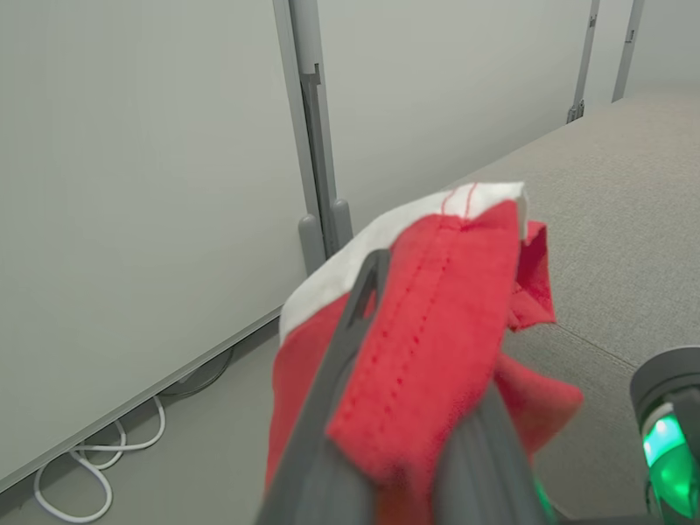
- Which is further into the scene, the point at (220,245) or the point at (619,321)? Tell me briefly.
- Probably the point at (220,245).
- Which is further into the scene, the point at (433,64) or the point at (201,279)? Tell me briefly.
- Probably the point at (433,64).
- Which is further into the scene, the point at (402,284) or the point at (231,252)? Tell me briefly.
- Probably the point at (231,252).
